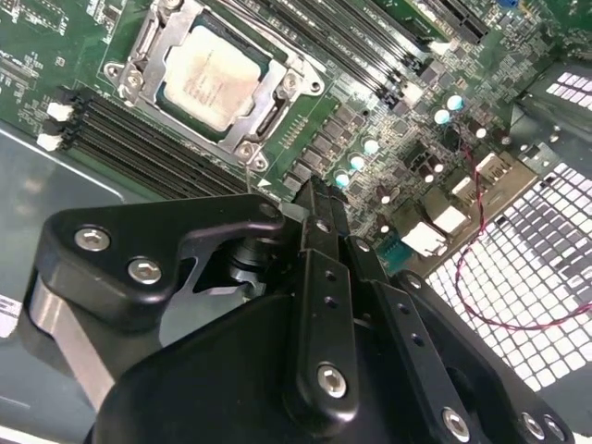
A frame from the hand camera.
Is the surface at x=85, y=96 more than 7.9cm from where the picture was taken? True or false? True
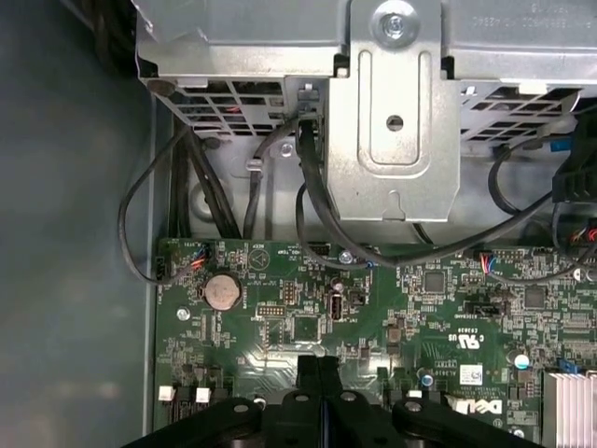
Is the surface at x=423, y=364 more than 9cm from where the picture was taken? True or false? True
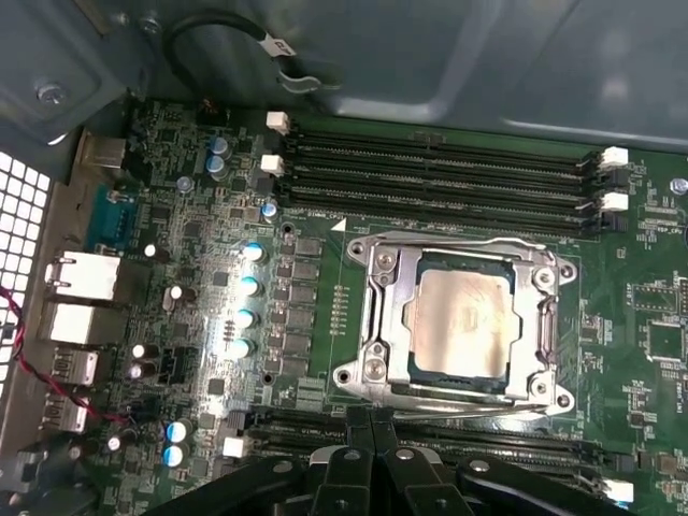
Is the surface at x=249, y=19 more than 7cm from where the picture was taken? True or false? True
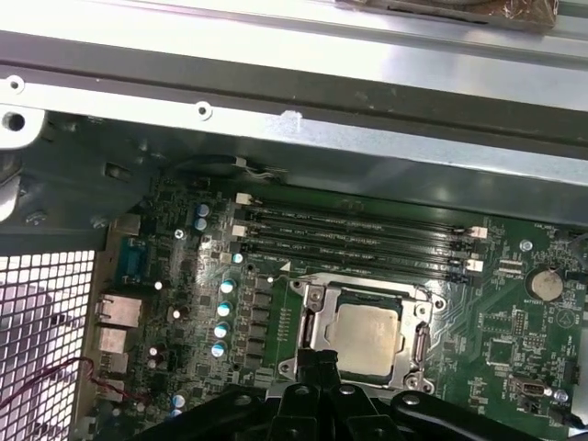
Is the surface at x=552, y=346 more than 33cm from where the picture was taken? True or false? False
